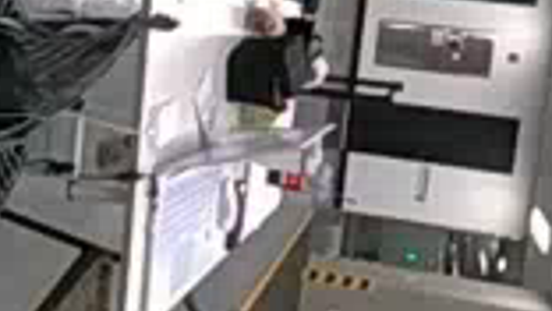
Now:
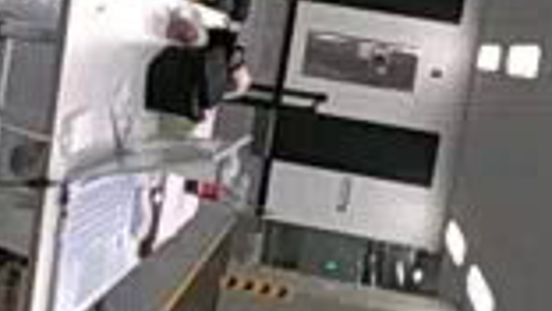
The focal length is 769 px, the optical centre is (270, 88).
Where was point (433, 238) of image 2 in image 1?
[517, 226]
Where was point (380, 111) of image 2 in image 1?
[457, 98]
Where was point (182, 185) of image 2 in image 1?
[265, 176]
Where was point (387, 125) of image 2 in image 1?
[464, 112]
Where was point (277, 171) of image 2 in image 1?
[354, 162]
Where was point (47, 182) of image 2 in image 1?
[137, 174]
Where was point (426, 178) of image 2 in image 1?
[507, 165]
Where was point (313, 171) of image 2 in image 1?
[390, 161]
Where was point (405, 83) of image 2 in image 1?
[481, 68]
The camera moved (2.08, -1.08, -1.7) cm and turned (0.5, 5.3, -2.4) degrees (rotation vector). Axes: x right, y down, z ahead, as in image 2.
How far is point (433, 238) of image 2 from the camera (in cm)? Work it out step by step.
Same point in image 1: (517, 226)
Lens distortion: small
Corrected for the turn = (517, 226) rotated by (-0.5, -5.3, 2.4) degrees = (435, 238)
Shift in x = 435 - 433 = 2 px, too small to triangulate
Estimated depth ≈ 941.1 cm
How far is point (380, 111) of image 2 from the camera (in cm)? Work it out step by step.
Same point in image 1: (457, 98)
Lens distortion: small
Corrected for the turn = (457, 98) rotated by (-0.5, -5.3, 2.4) degrees = (382, 111)
Shift in x = 382 - 380 = 2 px, too small to triangulate
Estimated depth ≈ 948.1 cm
